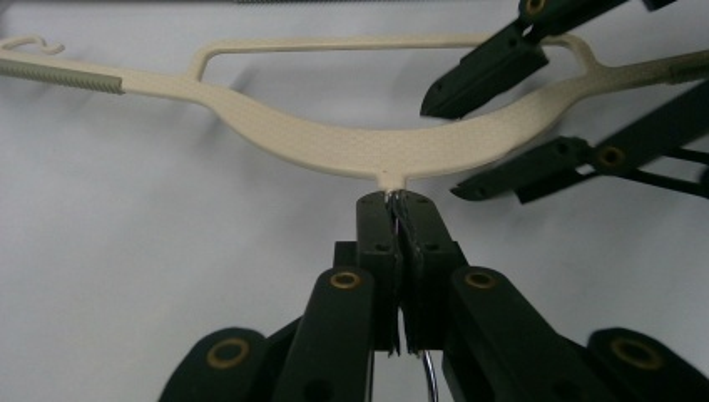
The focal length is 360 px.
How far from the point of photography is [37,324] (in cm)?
14.3

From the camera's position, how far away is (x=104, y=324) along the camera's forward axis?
0.142m

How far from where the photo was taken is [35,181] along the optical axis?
0.524ft

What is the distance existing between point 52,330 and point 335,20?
17.8cm

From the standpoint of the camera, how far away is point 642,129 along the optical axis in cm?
8.9

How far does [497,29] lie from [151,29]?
165 mm

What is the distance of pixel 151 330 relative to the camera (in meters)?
0.140

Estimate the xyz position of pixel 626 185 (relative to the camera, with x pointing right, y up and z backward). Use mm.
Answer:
(107, 6, -142)

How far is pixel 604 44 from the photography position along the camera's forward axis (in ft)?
0.519

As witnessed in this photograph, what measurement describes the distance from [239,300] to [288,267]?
23mm

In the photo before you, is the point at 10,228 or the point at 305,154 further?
the point at 10,228

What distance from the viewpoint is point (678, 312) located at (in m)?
0.129

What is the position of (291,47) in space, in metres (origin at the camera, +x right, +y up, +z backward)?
(-0.026, 0.062, -0.146)

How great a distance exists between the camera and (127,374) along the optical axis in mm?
136

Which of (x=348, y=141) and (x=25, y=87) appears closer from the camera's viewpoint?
(x=348, y=141)

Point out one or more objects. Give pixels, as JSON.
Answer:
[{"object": "cream plastic hanger", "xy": [335, 143]}]

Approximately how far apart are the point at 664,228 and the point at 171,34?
230 mm

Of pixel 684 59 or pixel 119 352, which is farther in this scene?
pixel 119 352
